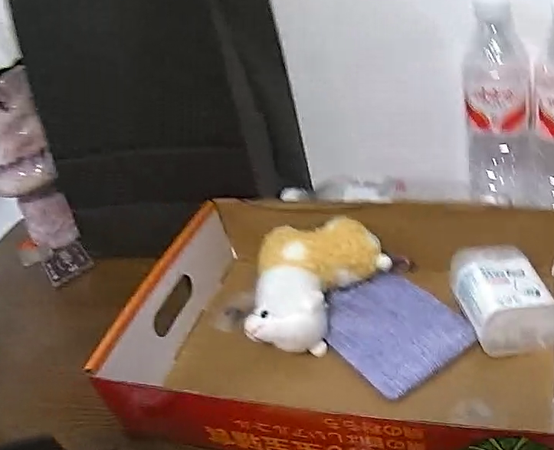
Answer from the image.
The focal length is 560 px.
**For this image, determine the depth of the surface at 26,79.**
58.9 centimetres

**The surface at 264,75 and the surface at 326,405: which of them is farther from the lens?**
The surface at 264,75

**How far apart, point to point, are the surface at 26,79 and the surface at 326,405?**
48.0 centimetres

